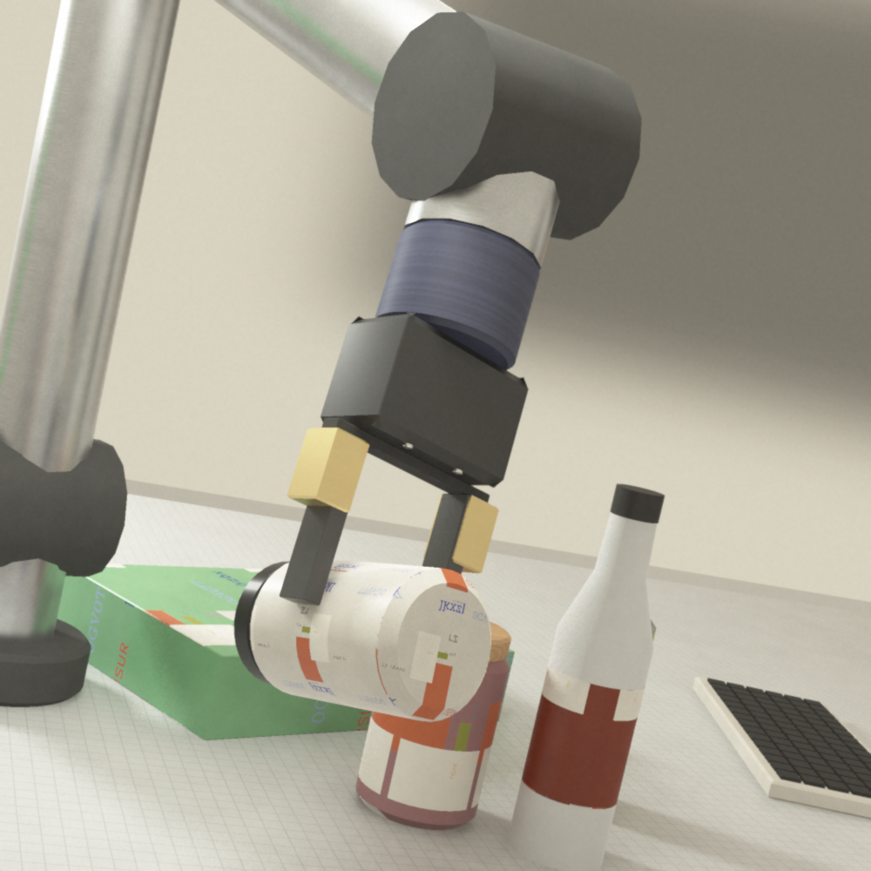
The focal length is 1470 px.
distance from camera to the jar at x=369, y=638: 0.636 metres.
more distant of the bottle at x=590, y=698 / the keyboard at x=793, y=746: The keyboard.
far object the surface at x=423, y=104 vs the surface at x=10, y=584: The surface at x=10, y=584.
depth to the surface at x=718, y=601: 1.958 metres.
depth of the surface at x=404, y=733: 0.892 metres.
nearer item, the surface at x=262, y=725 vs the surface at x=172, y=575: The surface at x=262, y=725.
